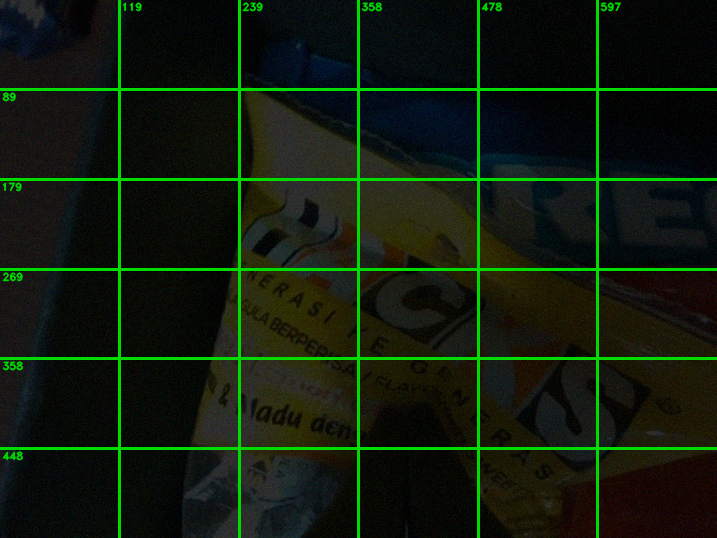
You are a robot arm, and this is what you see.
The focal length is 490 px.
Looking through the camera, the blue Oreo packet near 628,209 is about 8.8 centimeters away.
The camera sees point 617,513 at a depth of 8.5 centimeters.
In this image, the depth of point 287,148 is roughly 10.6 centimeters.
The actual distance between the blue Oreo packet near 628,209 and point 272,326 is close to 7.3 centimeters.
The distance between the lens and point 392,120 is 10.3 centimeters.
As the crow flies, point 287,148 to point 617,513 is 9.7 centimeters.
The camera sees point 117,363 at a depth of 9.3 centimeters.
